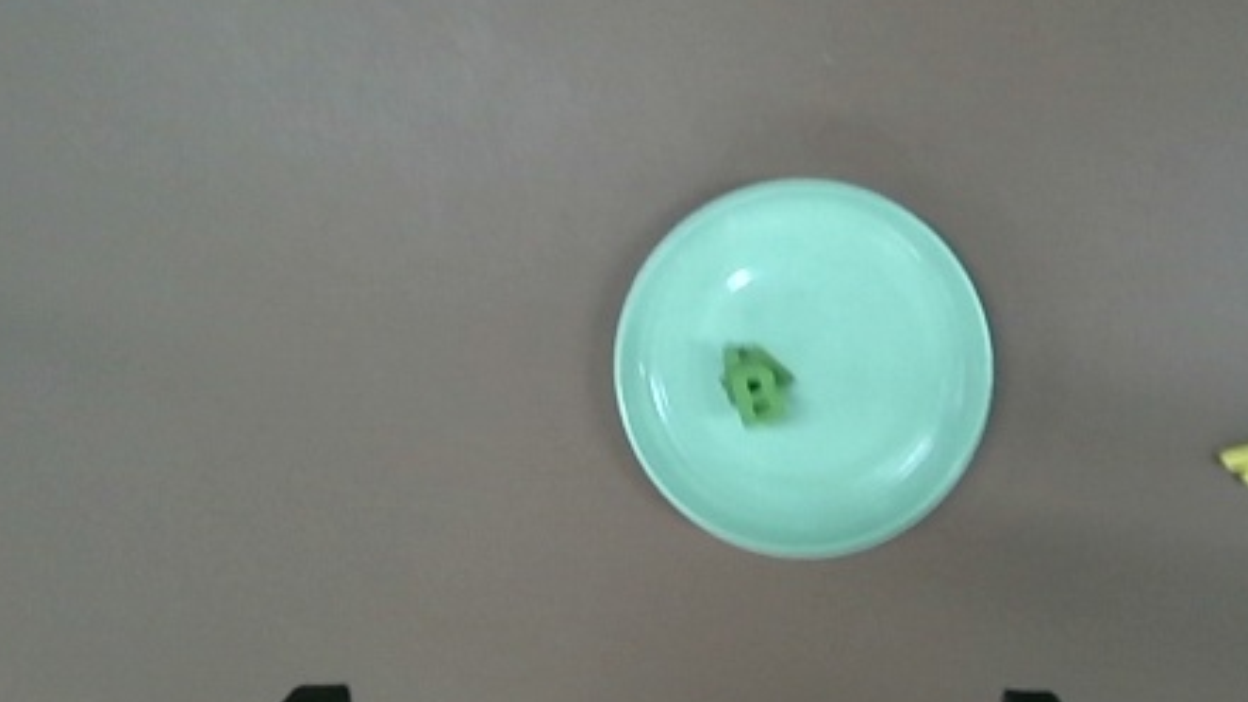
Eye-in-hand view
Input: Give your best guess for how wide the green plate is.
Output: About 20.1 centimetres.
